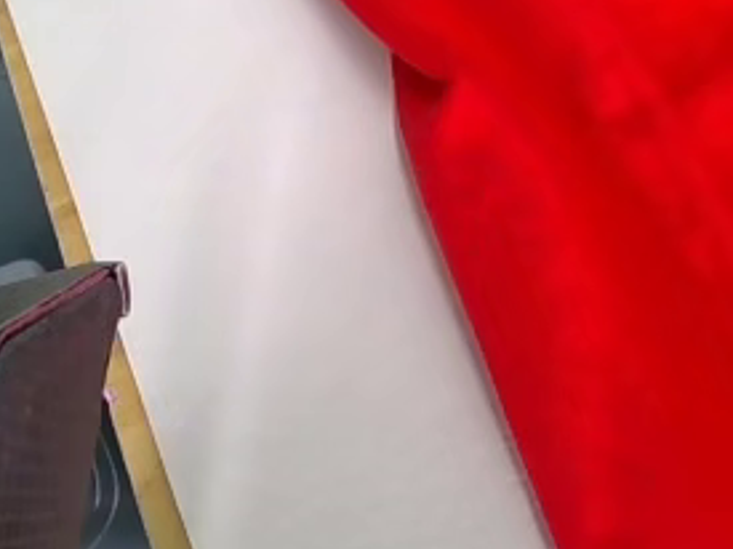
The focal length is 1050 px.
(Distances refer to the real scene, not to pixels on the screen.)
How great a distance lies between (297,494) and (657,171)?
8.8 centimetres

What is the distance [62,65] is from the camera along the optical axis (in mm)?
261

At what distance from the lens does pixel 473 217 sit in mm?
196

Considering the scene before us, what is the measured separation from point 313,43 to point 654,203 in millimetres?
94

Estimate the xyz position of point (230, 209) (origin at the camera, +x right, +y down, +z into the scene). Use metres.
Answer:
(-0.029, -0.014, 0.223)

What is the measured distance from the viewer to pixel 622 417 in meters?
0.17

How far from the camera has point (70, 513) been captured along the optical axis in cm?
9.3

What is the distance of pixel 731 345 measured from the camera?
17.3 centimetres

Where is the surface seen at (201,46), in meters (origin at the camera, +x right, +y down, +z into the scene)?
(-0.040, -0.056, 0.252)

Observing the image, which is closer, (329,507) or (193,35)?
(329,507)

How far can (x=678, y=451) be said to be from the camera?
0.17 metres

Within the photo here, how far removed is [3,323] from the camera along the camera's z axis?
7.7 centimetres

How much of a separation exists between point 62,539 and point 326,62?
6.50 inches

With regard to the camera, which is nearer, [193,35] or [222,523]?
[222,523]

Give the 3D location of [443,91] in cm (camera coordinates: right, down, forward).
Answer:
(1.6, -3.8, 21.1)

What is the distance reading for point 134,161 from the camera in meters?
0.24

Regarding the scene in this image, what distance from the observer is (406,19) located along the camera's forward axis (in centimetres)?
22.7

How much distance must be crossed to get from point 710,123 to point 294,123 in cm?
8.9

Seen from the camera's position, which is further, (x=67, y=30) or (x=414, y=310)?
(x=67, y=30)

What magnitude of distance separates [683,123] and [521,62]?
3.6 cm
